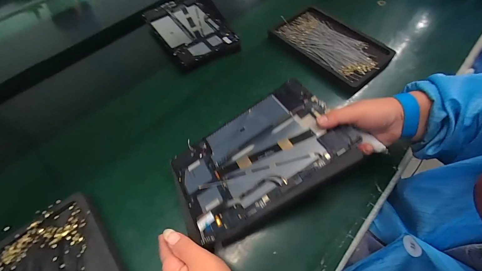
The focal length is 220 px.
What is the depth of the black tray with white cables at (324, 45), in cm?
50.1
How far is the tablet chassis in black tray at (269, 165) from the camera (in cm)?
31.8
